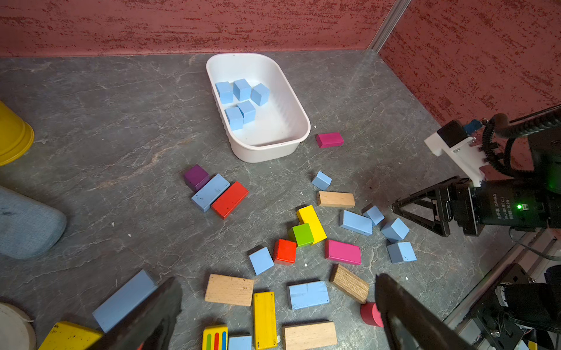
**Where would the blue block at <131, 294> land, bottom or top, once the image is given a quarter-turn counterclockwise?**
bottom

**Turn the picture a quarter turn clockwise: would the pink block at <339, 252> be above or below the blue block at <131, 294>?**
below

